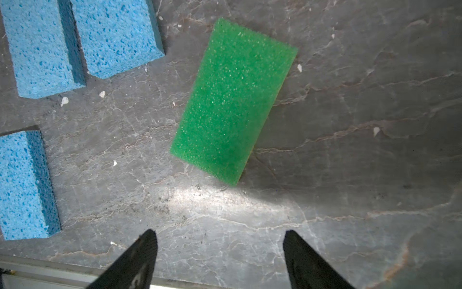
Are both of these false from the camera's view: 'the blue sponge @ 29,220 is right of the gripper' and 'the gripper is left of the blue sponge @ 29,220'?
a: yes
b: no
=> a
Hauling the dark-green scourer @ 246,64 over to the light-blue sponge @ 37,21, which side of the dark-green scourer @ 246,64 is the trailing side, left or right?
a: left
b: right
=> b
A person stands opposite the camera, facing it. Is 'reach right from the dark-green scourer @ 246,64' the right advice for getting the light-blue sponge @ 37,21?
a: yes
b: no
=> a
